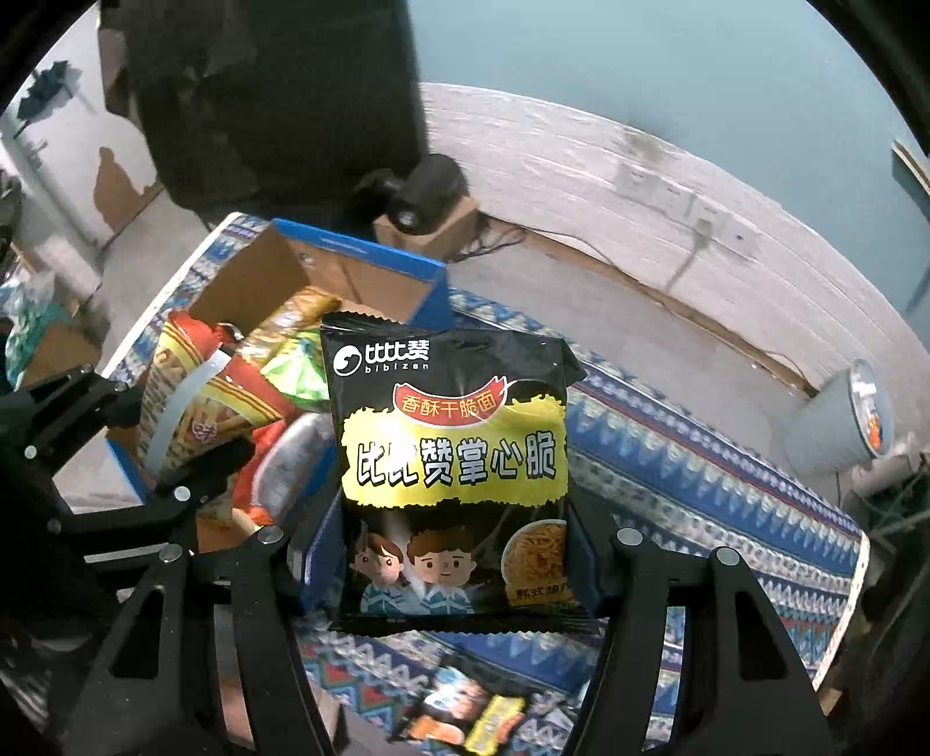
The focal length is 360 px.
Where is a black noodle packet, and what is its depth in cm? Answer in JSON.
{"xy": [450, 423], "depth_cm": 9.5}
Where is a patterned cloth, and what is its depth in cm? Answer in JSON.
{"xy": [669, 476], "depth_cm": 28.4}
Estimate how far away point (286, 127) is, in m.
0.49
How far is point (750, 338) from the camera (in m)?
0.69
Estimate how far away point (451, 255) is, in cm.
90.7
